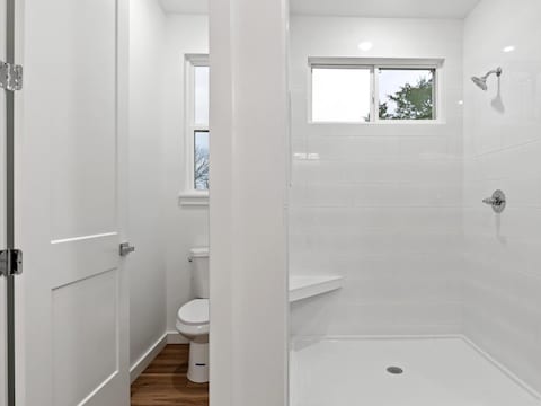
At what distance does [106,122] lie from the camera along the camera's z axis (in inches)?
69.0

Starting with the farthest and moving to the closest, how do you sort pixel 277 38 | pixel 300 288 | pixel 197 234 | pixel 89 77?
pixel 197 234, pixel 300 288, pixel 89 77, pixel 277 38

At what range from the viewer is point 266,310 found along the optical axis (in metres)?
0.90

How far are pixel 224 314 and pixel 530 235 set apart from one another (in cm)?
161

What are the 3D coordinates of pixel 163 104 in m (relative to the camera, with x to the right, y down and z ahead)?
(-0.84, -0.78, 2.97)

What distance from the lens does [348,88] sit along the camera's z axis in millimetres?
2560

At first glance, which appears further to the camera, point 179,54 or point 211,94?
point 179,54

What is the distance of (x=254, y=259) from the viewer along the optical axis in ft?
2.97

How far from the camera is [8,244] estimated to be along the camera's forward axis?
1248 mm

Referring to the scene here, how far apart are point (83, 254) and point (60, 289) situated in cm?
17

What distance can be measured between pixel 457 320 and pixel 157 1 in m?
3.15

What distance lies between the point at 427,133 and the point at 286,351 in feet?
6.52

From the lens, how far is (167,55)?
297 centimetres

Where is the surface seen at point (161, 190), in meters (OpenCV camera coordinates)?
(-0.85, -0.10, 2.95)

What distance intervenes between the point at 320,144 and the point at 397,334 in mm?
1403

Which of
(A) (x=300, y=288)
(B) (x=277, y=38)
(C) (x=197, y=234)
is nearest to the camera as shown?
(B) (x=277, y=38)

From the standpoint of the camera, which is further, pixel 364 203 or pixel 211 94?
pixel 364 203

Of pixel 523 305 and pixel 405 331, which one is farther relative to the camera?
pixel 405 331

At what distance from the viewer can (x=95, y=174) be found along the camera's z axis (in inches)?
65.3

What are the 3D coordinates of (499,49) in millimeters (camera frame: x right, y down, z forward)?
(1314, -881, 1973)

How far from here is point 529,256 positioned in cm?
170

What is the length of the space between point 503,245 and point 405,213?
2.12ft

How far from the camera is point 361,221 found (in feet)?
8.04
